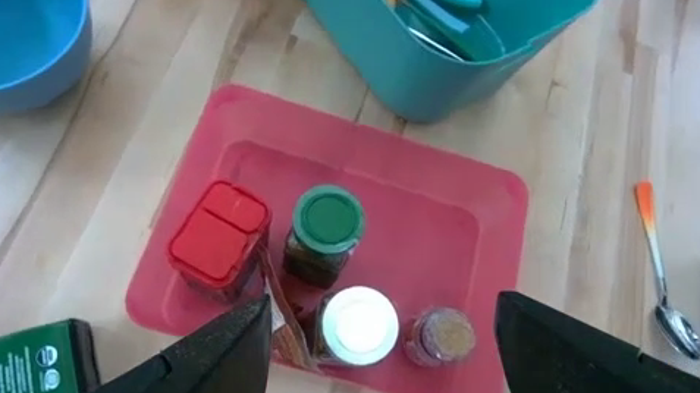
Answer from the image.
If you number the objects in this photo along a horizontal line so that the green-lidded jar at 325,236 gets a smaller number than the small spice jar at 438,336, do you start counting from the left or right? left
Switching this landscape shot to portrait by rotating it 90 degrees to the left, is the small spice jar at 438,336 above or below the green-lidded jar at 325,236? above
